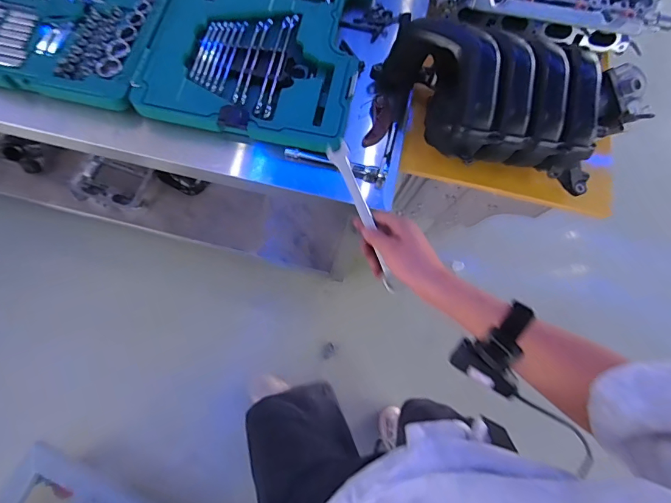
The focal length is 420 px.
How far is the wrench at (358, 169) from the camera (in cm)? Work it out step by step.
Edges: (285, 157), (386, 179)
Real size across the view ≈ 18.2 cm
Size in the image = √((386 - 285)² + (179 - 157)²) = 103 px
Distance = focal length · real size / size in the image = 420 · 18.2 / 103 = 74.2 cm
